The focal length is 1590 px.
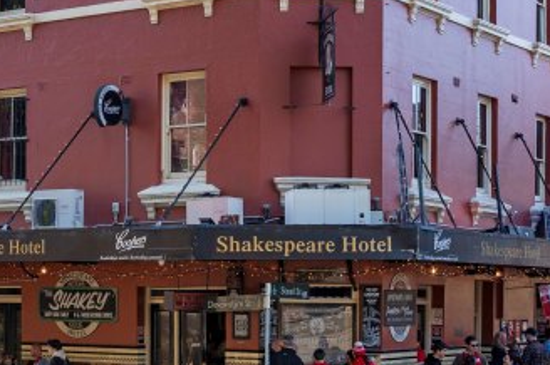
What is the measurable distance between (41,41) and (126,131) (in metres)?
2.62

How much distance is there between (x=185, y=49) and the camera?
84.8 feet

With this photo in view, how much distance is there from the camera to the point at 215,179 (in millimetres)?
25446

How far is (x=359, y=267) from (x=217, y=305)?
2273mm

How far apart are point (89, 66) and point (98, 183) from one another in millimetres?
2017

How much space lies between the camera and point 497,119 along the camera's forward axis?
2952cm

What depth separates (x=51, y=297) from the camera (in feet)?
89.0

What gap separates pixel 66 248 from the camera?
24748mm

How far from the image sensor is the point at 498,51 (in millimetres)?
29602

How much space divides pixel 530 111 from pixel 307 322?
27.9 feet

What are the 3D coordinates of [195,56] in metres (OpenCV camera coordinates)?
(-1.29, -2.05, 25.72)

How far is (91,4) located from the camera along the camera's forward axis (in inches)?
1063

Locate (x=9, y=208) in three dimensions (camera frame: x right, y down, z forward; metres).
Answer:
(-4.67, 0.46, 27.82)

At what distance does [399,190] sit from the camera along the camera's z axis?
84.5 feet

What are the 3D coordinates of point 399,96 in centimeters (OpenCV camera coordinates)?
(201, -140, 2581)

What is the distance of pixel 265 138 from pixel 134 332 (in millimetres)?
4024

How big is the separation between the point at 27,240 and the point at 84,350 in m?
2.58

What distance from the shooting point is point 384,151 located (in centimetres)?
2535
